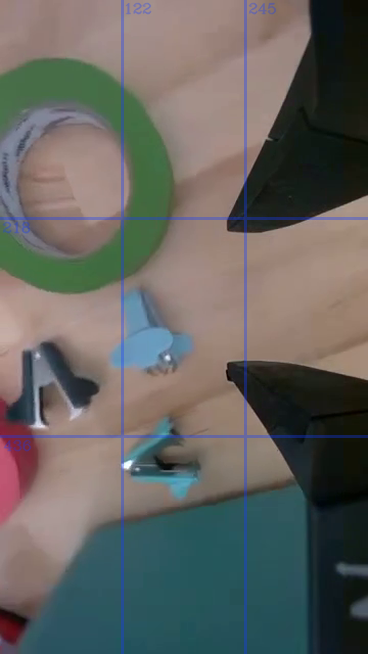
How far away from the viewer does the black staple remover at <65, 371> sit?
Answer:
~8.6 inches
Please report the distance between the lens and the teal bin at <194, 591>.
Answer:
~6.9 inches
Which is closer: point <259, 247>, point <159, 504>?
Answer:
point <259, 247>
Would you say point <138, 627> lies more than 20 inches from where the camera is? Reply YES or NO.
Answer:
NO
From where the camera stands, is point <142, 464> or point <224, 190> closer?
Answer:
point <224, 190>
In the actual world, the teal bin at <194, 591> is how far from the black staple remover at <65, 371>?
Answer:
~5.8 inches
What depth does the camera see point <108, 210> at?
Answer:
~8.1 inches
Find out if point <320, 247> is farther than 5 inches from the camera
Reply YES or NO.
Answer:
YES
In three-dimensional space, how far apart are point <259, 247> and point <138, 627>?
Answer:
~8.5 inches
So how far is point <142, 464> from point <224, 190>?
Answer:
~7.4 inches
